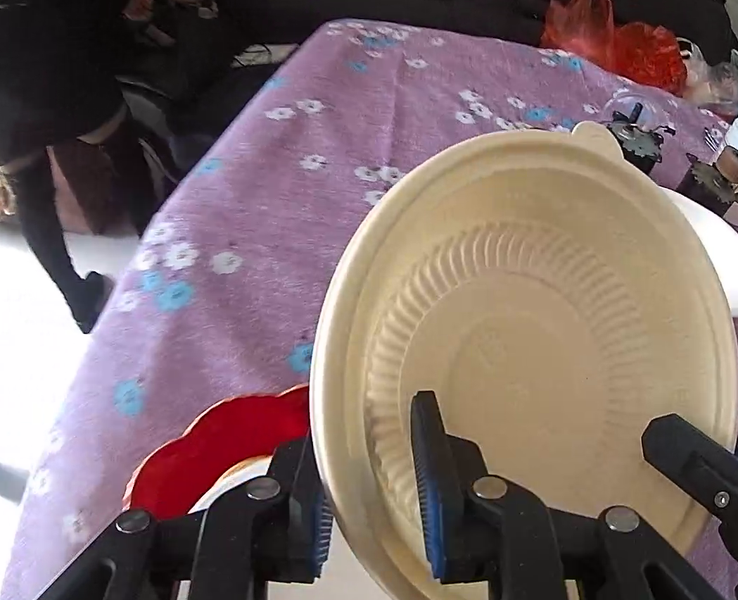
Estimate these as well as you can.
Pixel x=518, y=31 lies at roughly 1.07 meters from the camera.
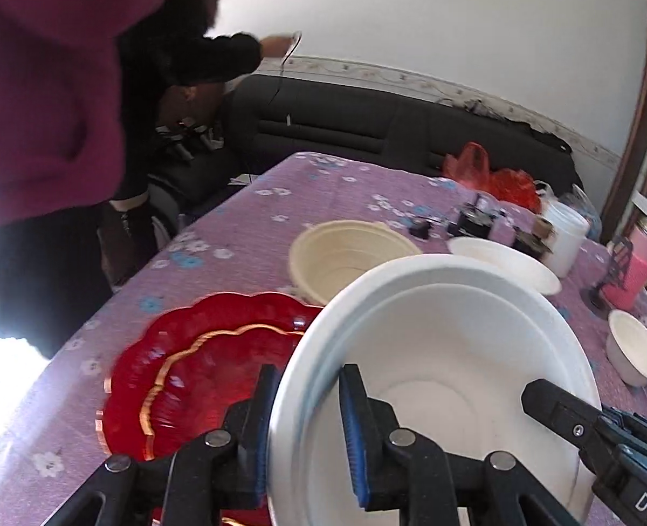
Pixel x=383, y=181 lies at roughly 0.66 meters from the camera.
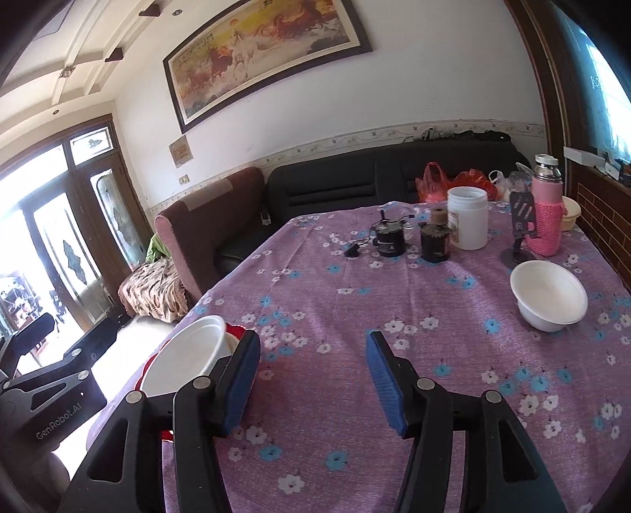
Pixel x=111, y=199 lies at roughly 2.29 meters from the camera.
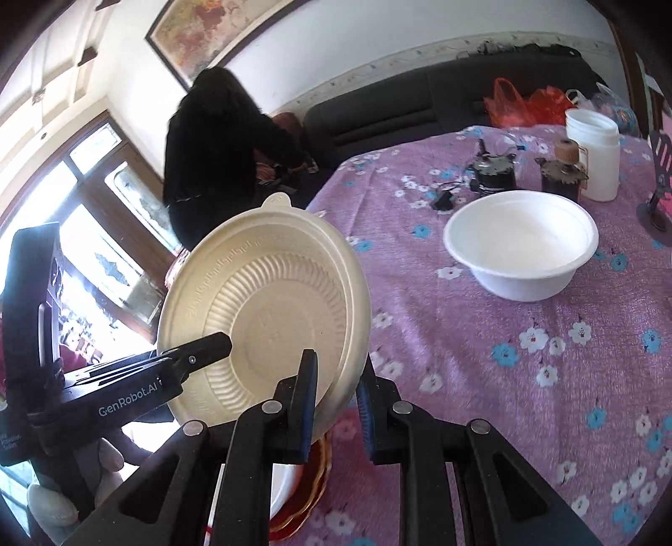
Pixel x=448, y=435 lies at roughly 0.07 meters from the camera.
